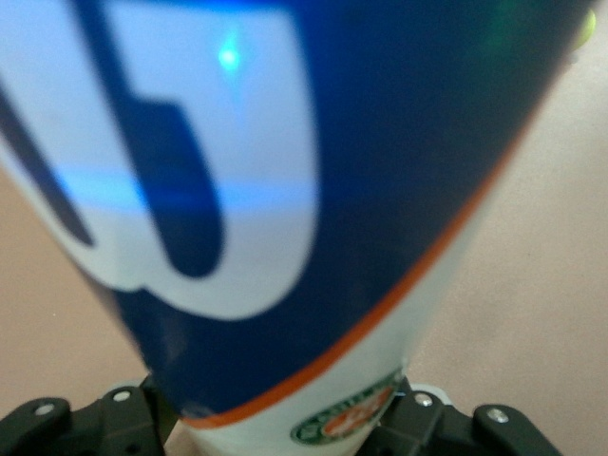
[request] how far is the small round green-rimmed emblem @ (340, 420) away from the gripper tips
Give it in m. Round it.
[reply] About 0.09 m.
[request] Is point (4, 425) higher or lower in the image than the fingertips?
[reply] Lower.
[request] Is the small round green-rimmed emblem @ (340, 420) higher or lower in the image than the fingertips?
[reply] Lower.
